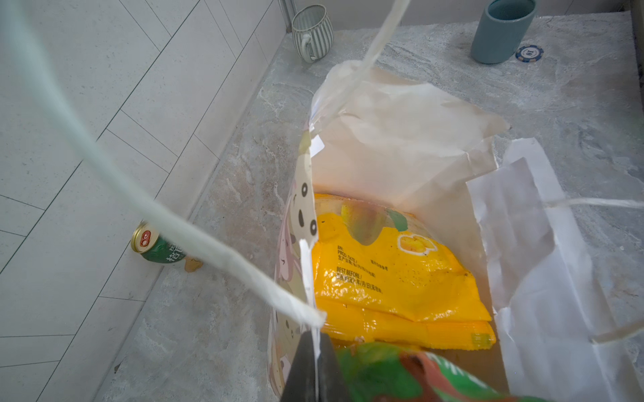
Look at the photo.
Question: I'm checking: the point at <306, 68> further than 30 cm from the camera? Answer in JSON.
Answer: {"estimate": true}

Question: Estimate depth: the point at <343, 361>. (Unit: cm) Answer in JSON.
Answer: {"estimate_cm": 14.7}

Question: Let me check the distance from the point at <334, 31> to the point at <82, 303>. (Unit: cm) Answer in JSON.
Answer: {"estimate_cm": 78.4}

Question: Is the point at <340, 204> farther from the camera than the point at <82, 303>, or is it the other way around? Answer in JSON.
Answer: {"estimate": "point at <82, 303>"}

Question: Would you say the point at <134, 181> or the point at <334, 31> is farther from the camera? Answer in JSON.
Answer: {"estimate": "point at <334, 31>"}

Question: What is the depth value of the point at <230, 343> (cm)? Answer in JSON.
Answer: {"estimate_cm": 36.9}

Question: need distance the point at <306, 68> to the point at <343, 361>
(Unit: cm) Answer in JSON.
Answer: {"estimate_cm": 62.2}

